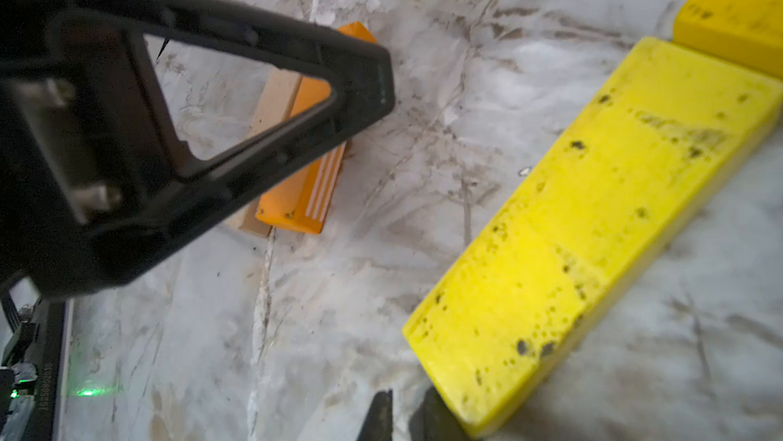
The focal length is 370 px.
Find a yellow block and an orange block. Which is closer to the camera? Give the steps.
Yellow block: pixel (680, 115), depth ≈ 7.5 cm
Orange block: pixel (295, 204), depth ≈ 14.0 cm
Comparison: 7.5 < 14.0
Closer to the camera: yellow block
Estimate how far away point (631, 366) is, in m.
0.078
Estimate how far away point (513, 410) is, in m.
0.083
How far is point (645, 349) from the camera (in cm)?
7.7
